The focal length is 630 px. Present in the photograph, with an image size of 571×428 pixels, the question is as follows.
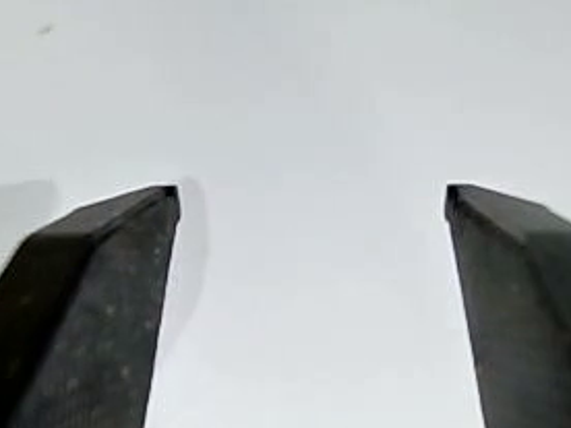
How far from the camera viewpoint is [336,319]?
15.7cm

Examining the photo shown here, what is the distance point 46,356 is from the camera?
2.52 inches

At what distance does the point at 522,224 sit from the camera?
7.7cm

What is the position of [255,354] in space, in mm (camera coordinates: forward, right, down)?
(145, -6, 31)

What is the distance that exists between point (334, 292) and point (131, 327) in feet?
0.264

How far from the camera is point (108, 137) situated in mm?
146

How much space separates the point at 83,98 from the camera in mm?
146

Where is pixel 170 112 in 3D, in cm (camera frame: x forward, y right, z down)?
(15.6, -2.8, -2.5)

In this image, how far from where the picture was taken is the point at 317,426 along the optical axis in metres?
0.146

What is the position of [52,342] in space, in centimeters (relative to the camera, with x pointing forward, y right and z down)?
(6.5, -2.3, 1.2)

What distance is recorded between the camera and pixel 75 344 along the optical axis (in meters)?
0.069

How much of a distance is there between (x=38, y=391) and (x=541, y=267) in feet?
0.173

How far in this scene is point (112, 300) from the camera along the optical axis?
79 mm

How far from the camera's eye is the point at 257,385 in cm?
14.3

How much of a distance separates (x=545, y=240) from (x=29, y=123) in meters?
0.110
